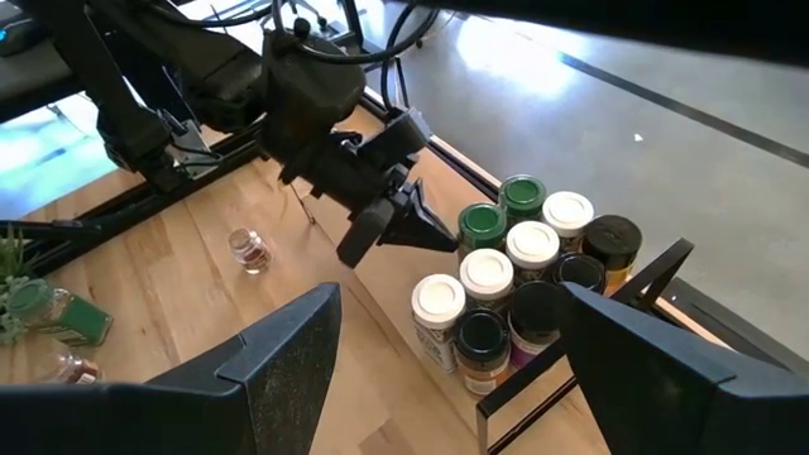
how far is the green-lidded spice jar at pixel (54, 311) from the camera along each axis (x right, y down, z forward)? give three numbers in millimetres. Answer: -428, 98, 485
Report the vector from the camera to the white lid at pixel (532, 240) as three numbers in millimetres, with axes x right, y down, z forward. Answer: 105, 10, 357
